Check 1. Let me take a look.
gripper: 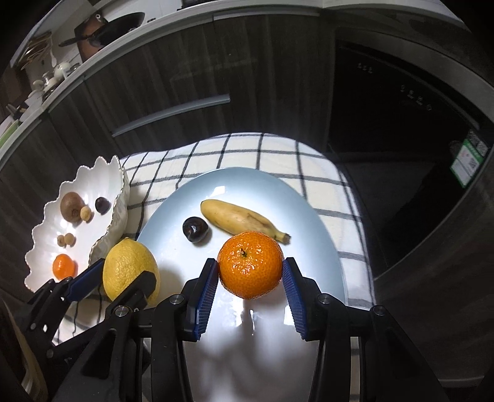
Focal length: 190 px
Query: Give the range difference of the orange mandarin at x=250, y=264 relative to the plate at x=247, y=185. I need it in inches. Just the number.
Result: -5.1
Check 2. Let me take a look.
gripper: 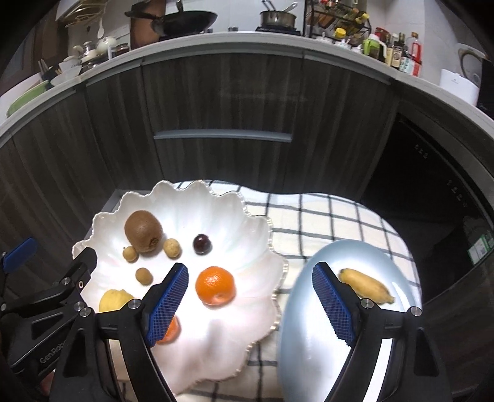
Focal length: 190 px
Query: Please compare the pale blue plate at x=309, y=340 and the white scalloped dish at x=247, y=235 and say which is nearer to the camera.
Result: pale blue plate
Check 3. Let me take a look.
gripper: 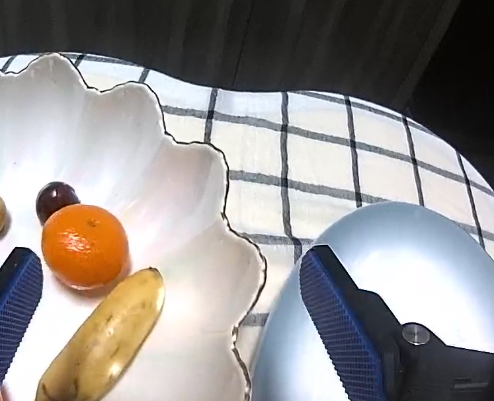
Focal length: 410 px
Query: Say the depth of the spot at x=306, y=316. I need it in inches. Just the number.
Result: 9.4
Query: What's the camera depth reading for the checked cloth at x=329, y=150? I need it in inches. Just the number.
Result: 13.0
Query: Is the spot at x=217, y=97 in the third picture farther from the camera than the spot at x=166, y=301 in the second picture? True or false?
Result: True
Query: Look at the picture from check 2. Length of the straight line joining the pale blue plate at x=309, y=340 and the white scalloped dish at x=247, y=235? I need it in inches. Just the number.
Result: 6.5
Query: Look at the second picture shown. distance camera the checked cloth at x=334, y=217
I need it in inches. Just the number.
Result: 13.3
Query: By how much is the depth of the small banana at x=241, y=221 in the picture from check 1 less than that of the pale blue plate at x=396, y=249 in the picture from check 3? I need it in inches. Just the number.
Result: 3.5
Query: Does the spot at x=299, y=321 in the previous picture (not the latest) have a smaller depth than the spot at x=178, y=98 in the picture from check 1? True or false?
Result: True
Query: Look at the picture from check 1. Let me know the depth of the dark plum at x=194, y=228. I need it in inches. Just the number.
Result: 7.9
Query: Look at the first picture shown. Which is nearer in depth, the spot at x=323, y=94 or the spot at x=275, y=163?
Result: spot at x=275, y=163
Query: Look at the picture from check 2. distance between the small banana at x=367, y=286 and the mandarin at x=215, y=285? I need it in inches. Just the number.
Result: 8.0
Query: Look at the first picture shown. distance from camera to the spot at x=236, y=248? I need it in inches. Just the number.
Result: 4.6
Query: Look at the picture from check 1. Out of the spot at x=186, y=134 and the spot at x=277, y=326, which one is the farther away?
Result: spot at x=186, y=134
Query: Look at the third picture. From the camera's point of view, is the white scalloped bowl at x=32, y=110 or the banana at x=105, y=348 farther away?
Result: white scalloped bowl
